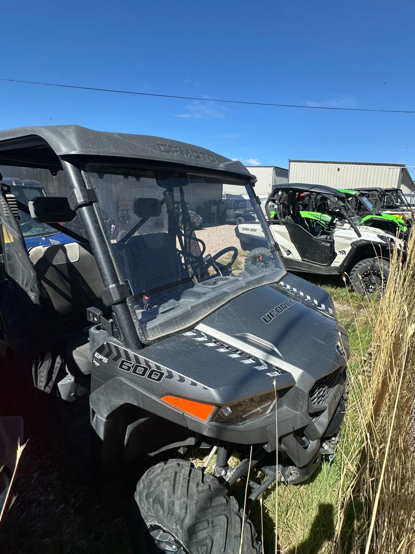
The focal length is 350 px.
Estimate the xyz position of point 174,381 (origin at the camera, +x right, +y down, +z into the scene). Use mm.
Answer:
(-134, 427, 1455)

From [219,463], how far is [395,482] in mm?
771

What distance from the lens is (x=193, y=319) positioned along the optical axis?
1.87 meters

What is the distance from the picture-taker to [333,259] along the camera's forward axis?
6145mm

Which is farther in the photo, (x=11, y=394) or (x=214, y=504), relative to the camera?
(x=11, y=394)

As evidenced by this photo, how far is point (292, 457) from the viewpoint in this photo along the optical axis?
1636 millimetres

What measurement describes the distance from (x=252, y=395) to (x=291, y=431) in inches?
12.4

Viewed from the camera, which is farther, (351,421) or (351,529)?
(351,421)

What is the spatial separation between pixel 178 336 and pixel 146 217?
72 centimetres

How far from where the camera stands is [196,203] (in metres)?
2.27

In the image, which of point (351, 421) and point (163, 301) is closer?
point (163, 301)

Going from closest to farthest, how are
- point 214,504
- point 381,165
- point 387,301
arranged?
point 214,504 < point 387,301 < point 381,165

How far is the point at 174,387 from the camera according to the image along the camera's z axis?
1.45 metres

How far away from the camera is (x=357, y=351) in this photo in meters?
3.76

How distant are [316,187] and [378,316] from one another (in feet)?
12.5

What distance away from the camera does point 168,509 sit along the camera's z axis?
1.54m

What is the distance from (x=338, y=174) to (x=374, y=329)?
25467 mm

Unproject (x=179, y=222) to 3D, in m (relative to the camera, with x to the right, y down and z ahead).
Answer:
(-0.18, -0.35, 2.19)

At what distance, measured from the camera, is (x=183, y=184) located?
2.12 m

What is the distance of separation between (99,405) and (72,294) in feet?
4.62

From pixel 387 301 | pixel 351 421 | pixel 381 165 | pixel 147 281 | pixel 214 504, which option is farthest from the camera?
pixel 381 165

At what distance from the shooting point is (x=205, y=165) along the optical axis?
2.13 m

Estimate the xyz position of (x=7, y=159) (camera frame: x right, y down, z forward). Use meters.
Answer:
(-1.43, -0.85, 2.56)
